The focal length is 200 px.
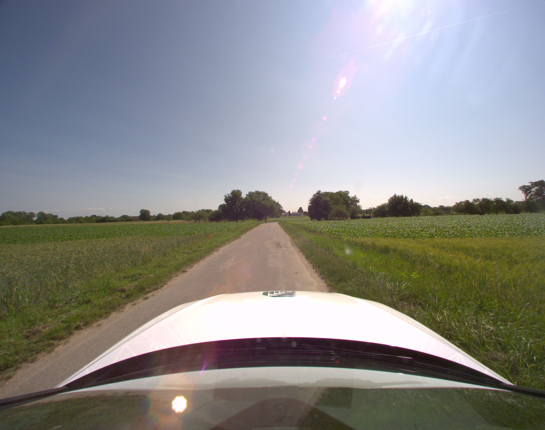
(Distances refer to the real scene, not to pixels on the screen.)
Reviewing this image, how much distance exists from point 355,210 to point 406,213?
17.9 m

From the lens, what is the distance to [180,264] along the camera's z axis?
20.8 feet

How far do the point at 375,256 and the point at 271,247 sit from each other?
4617mm

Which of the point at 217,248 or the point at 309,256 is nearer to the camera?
the point at 309,256

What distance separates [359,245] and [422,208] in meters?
85.8

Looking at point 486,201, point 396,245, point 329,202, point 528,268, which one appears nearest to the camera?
point 528,268

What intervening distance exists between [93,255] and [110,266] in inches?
43.6

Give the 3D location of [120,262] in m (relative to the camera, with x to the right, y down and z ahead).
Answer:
(-4.80, 1.47, 6.29)

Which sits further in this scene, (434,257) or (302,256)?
(302,256)

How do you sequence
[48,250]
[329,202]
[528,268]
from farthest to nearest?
[329,202] → [48,250] → [528,268]

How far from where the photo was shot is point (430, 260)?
19.2ft

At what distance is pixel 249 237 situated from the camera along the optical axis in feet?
49.6

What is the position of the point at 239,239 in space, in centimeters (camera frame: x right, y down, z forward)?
(-252, 176, 1386)

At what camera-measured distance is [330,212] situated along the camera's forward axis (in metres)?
70.1

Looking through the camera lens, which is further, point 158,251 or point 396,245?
point 158,251

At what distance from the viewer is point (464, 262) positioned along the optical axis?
5.85 m

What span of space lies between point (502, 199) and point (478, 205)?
8.64m

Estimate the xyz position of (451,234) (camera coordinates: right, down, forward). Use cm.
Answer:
(1482, 175, 1725)

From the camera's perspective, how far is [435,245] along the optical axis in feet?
28.0

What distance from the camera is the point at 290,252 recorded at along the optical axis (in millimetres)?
8213

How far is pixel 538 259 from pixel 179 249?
12.3 m

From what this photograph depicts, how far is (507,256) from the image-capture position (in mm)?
6568

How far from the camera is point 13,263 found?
5943mm
